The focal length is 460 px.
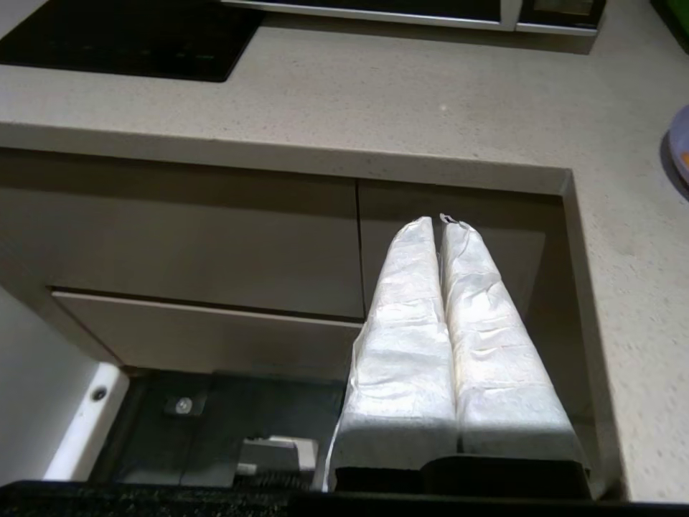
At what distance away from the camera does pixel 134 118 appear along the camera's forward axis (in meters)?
0.564

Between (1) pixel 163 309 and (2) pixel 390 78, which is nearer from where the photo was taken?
(2) pixel 390 78

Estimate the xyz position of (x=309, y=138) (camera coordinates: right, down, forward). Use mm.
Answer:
(-37, -130, 507)

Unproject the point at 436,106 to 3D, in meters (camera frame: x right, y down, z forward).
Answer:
(0.105, -0.171, 0.514)

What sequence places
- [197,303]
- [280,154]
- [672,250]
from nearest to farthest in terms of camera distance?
[672,250]
[280,154]
[197,303]

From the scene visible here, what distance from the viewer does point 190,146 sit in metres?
0.534

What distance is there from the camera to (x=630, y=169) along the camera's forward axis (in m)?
0.430

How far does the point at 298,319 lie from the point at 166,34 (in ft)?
1.559

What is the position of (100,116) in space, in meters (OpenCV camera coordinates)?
(-0.286, -0.167, 0.574)

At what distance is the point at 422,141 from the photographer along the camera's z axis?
484mm

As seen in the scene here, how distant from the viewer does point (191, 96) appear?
576mm

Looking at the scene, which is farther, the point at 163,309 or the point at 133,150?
the point at 163,309

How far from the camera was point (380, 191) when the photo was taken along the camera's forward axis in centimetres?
53.8

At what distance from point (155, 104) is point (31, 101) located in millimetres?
156

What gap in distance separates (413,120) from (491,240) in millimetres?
178

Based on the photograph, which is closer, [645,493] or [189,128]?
[645,493]

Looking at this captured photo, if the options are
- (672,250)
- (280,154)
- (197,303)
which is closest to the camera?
(672,250)

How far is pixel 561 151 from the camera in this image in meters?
0.450

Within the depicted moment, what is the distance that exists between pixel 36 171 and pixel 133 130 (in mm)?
162

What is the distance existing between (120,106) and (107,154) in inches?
2.45

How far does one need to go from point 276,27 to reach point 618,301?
55.7cm

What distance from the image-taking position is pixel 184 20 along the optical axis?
2.209ft

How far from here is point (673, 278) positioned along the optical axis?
1.178 feet
